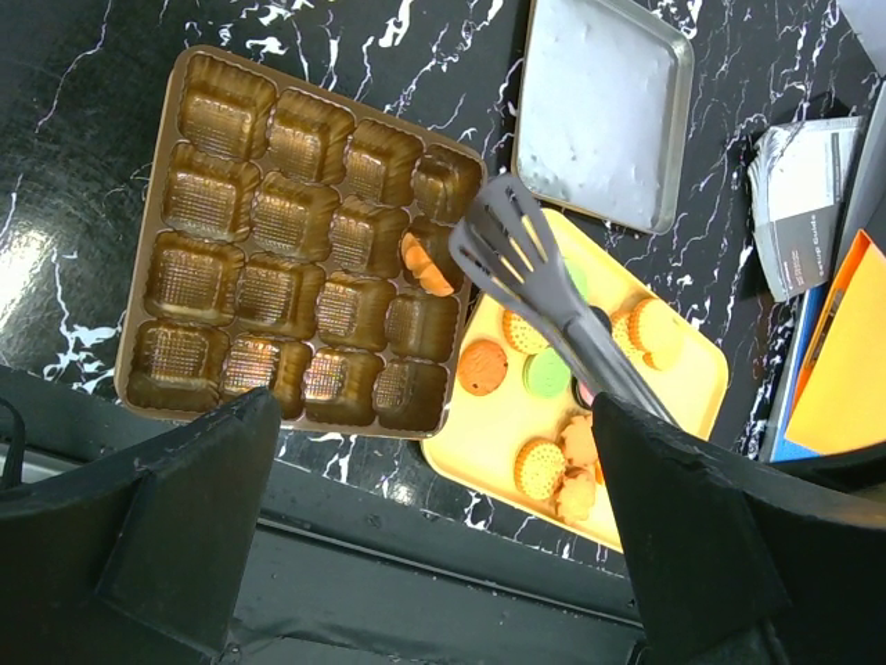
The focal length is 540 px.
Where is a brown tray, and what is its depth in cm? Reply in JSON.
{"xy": [272, 280], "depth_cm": 32.2}
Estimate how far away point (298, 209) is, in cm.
32.7
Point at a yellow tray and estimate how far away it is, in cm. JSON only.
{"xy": [485, 432], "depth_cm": 41.6}
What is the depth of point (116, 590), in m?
0.075
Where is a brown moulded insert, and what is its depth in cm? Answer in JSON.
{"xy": [229, 100], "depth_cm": 29.6}
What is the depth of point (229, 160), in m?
0.296
